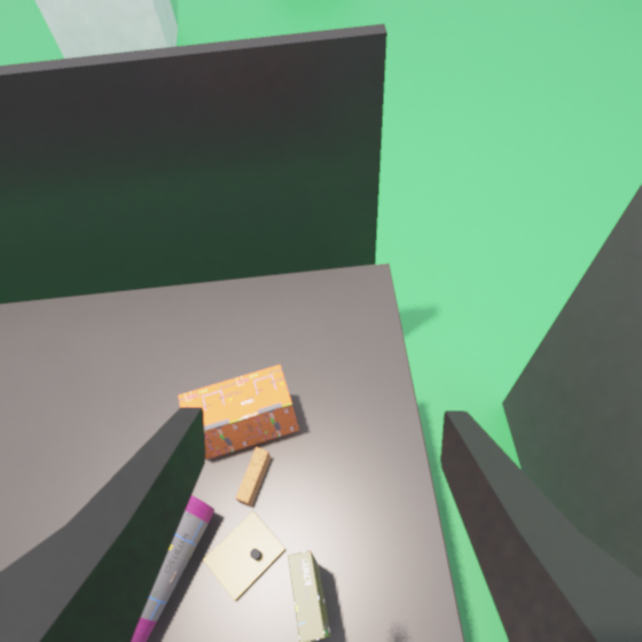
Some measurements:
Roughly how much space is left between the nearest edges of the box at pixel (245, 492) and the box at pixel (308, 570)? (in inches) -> approximately 3.0 in
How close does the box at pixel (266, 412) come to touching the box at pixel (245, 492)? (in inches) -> approximately 0.5 in
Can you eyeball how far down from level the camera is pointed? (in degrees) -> approximately 58°
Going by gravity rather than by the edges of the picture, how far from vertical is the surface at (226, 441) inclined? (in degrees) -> approximately 0°
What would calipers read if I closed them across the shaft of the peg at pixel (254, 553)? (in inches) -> approximately 0.4 in
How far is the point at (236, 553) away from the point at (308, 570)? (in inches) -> approximately 4.8 in
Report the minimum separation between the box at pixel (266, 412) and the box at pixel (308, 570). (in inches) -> approximately 5.4 in
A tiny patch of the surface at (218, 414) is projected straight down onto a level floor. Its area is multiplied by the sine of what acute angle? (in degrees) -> approximately 90°
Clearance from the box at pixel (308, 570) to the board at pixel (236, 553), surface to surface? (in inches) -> approximately 0.8 in
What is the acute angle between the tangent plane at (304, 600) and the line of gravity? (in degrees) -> approximately 90°
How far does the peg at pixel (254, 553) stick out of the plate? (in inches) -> approximately 0.5 in
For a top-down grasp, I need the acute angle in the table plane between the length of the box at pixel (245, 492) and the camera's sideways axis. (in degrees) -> approximately 71°
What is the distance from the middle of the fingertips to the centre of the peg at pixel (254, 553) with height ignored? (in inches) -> approximately 3.6 in
